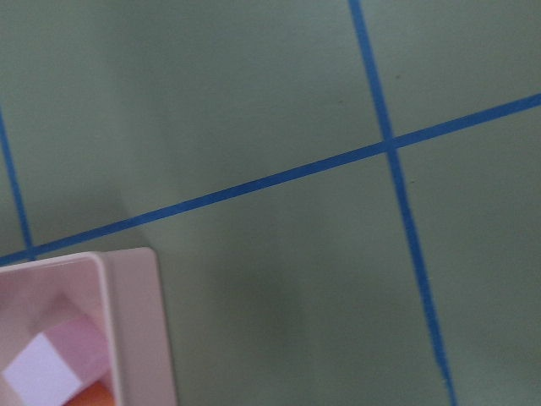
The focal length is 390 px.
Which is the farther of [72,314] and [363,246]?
[72,314]

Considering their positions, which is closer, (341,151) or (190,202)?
(341,151)

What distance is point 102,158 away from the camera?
408 mm

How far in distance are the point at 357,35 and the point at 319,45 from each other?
3.6cm

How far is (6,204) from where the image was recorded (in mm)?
430

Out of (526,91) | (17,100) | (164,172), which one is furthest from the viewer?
(17,100)

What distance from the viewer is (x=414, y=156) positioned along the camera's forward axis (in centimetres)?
35.2

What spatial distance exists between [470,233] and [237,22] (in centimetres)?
29.3

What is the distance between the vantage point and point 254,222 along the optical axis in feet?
1.247

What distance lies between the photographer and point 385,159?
35.7cm

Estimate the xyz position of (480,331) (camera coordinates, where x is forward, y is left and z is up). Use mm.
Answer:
(345, -186, -116)

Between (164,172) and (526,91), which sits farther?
(164,172)

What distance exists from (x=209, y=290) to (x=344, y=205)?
15.7 cm

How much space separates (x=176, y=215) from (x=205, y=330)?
0.119 meters

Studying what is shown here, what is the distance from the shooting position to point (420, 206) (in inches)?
13.87

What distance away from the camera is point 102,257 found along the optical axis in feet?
1.062

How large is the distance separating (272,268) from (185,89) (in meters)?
0.198

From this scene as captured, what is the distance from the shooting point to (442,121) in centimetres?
34.7

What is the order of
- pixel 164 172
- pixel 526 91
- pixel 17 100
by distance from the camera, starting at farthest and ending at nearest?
pixel 17 100 → pixel 164 172 → pixel 526 91

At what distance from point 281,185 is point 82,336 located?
26.2 cm

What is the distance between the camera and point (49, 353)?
14.20 inches

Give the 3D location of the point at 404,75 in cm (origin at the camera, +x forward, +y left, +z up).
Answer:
(35.1, -12.1, 11.4)

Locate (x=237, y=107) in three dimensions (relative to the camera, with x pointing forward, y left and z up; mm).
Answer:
(380, 32, 91)
